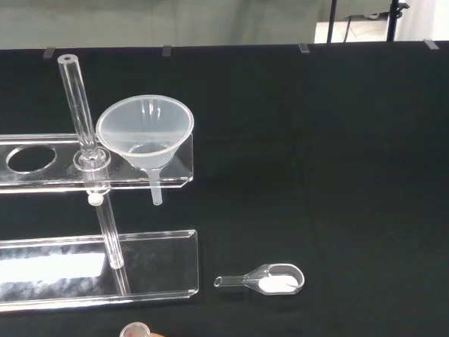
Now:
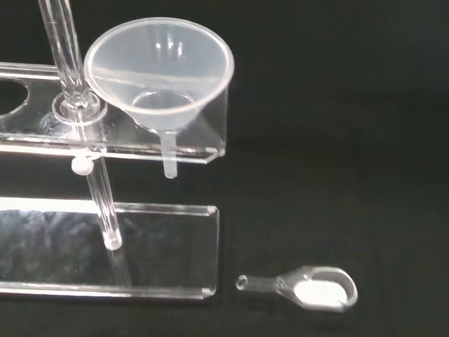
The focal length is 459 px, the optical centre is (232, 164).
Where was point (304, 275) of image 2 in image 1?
[265, 271]
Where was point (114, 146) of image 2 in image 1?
[118, 181]
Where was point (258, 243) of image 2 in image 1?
[229, 253]
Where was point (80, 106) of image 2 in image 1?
[92, 159]
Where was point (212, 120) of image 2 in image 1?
[183, 159]
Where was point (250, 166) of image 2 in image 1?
[219, 197]
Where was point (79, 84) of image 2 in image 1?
[91, 144]
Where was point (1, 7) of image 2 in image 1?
[6, 90]
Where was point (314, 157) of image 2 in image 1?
[269, 185]
